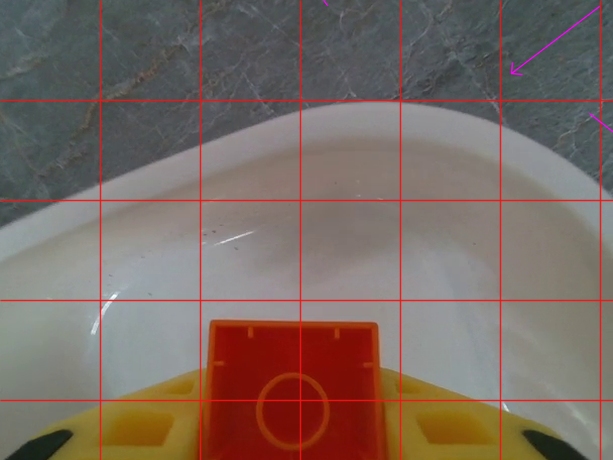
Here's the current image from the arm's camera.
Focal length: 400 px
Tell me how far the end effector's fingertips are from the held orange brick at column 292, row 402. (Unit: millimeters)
16 mm
